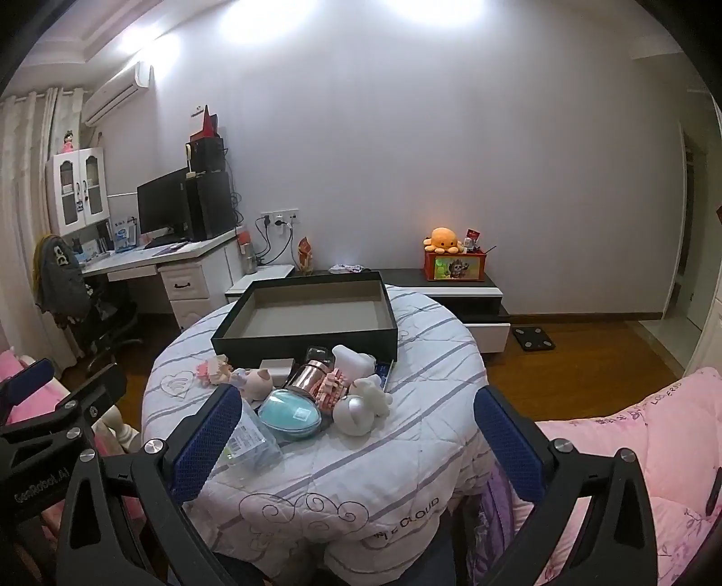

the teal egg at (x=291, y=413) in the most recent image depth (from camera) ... 0.288 meters.
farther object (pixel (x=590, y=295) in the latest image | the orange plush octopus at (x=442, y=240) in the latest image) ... Pixel (x=590, y=295) in the latest image.
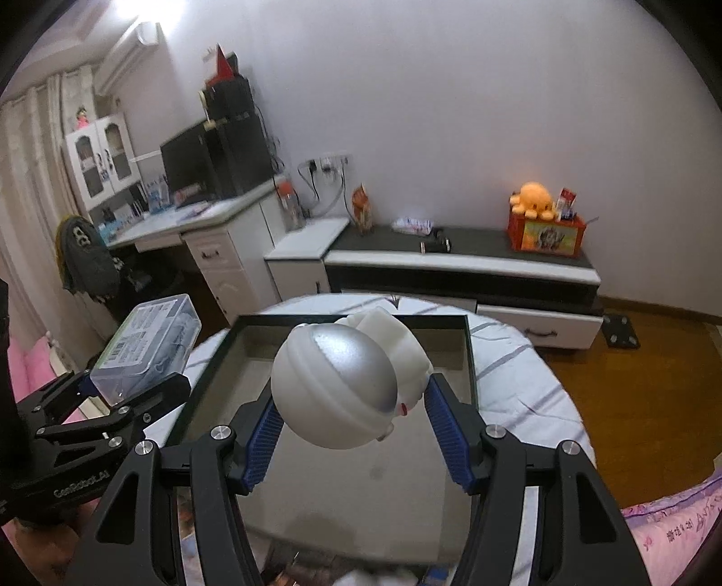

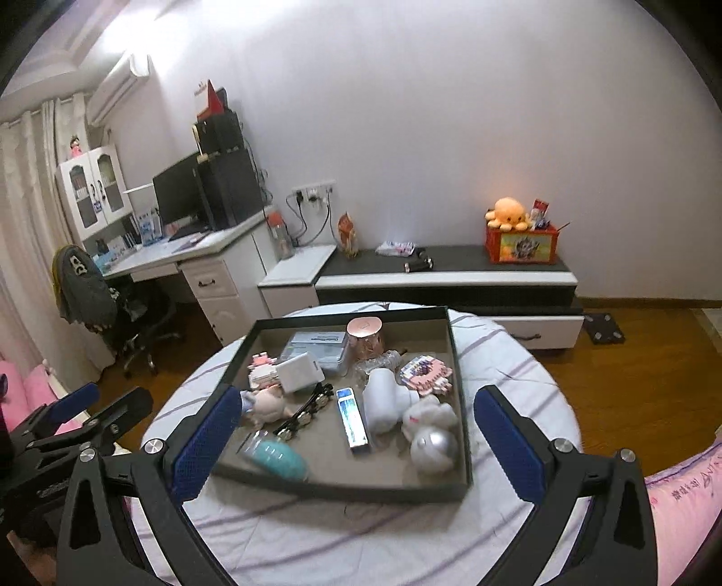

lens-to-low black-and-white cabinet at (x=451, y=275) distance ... 1.107 meters.
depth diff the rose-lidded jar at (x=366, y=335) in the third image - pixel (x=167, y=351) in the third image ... -1.374 meters.
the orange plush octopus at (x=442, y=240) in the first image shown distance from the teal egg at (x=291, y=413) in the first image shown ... 1.286 meters.
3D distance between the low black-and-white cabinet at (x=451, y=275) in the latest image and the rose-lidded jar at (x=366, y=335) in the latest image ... 0.878 meters.
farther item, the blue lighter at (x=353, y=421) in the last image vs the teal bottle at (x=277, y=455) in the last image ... The blue lighter.
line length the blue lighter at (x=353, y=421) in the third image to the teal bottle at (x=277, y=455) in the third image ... 0.089 meters.
